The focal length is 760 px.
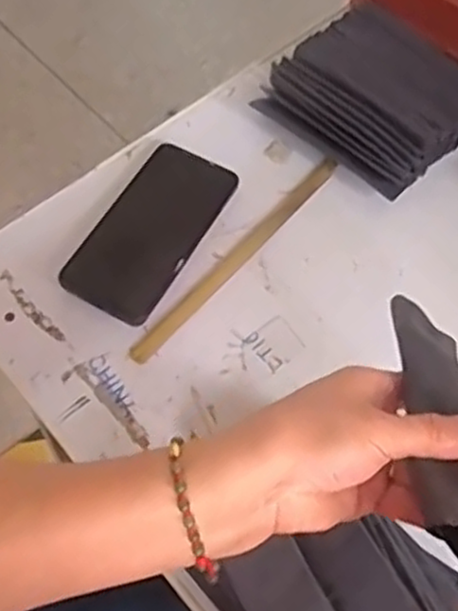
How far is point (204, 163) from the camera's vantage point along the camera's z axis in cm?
64.2

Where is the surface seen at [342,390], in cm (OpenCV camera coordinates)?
(5.6, 4.3, 38.7)

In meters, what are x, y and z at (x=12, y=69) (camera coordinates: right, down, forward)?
(-0.514, -0.560, 1.759)

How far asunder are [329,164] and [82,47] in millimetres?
1317

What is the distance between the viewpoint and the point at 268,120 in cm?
67.9

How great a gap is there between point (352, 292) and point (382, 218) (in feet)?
0.248

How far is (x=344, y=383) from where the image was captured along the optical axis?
0.392 m

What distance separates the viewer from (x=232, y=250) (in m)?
0.617

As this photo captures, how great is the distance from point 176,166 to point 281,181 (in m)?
0.091

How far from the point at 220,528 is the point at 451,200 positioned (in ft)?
1.310

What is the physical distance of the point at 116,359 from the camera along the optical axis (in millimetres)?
568

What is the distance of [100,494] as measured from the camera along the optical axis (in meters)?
0.351

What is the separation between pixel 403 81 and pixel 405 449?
42.5 centimetres

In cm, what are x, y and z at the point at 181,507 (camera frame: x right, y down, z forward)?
(-2.3, 9.3, 34.7)

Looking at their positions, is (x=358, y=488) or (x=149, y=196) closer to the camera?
(x=358, y=488)

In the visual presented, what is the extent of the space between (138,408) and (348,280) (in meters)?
0.198

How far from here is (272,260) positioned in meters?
0.613

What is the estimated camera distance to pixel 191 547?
13.96 inches

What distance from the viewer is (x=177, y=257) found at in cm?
59.2
